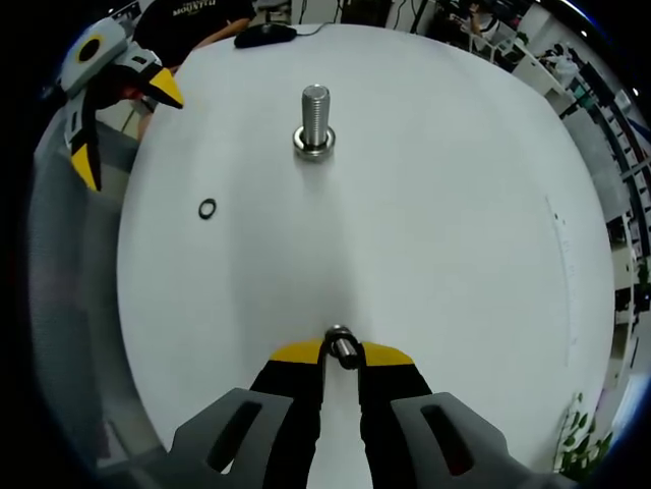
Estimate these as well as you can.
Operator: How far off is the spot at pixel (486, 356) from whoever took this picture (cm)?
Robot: 14.9 cm, roughly.
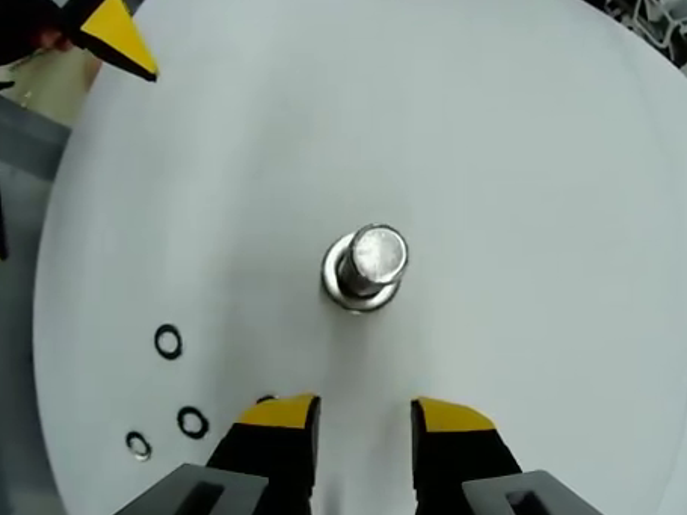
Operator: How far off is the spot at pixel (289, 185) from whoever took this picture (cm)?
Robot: 16.5 cm, roughly.
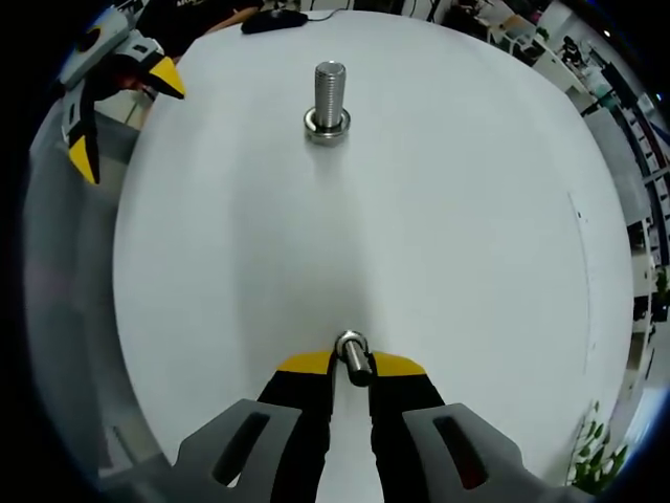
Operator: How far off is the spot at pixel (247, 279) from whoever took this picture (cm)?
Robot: 13.9 cm, roughly.
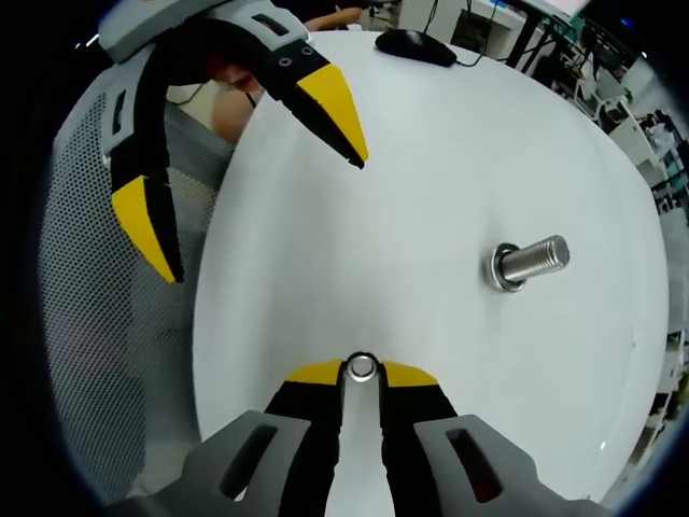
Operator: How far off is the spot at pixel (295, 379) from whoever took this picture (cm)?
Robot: 8.3 cm, roughly.
